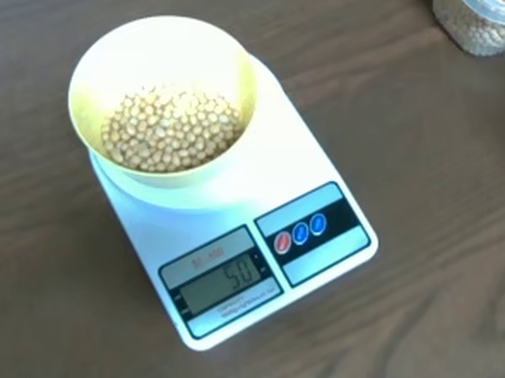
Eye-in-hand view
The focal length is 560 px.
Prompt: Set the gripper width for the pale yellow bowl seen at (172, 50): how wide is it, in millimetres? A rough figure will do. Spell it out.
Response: one hundred fifteen millimetres

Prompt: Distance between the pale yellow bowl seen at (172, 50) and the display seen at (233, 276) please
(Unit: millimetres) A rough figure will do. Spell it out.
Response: one hundred sixty millimetres

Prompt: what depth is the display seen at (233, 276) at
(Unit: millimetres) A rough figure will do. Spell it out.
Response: three hundred seventy-two millimetres

